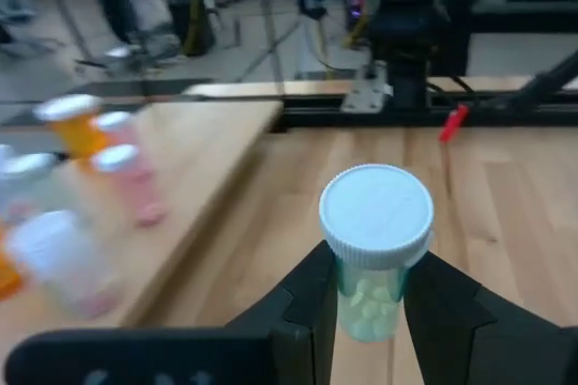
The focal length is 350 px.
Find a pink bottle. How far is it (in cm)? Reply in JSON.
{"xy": [115, 160], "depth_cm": 24.5}
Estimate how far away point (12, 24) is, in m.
3.865
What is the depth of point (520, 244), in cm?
28.7
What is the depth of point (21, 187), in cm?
25.4
